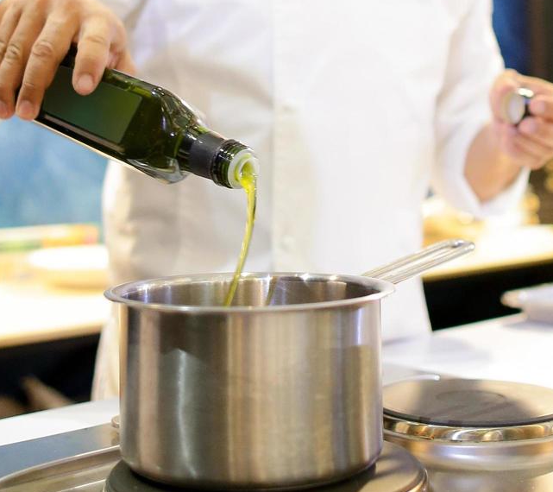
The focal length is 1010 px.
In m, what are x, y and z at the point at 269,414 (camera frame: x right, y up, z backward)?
(0.00, -0.10, -0.59)

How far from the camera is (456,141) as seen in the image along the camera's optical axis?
1.75 m

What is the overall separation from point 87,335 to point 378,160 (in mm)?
738

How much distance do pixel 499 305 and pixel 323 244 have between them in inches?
55.9

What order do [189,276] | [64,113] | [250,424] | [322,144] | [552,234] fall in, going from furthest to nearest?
[552,234] → [322,144] → [64,113] → [189,276] → [250,424]

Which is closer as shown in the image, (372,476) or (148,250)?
(372,476)

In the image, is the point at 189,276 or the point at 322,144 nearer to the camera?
the point at 189,276

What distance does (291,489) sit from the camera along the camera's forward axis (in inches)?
24.1

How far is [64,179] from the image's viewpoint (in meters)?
2.81

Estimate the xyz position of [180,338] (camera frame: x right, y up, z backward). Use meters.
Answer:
(-0.06, -0.06, -0.60)

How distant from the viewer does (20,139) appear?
106 inches

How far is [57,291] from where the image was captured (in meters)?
2.38

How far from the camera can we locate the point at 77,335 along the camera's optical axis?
1.99m

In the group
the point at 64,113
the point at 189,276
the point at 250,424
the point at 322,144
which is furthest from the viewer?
the point at 322,144

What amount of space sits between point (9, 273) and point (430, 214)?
129cm

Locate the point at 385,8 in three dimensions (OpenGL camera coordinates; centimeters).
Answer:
(17, 37, -159)

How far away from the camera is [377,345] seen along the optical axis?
2.15 ft

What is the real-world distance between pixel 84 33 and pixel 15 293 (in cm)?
152

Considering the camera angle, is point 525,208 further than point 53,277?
Yes

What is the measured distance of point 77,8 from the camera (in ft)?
3.26

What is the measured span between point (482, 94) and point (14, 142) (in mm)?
1405

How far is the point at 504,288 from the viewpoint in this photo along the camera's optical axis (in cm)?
286

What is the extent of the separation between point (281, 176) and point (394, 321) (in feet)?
0.98
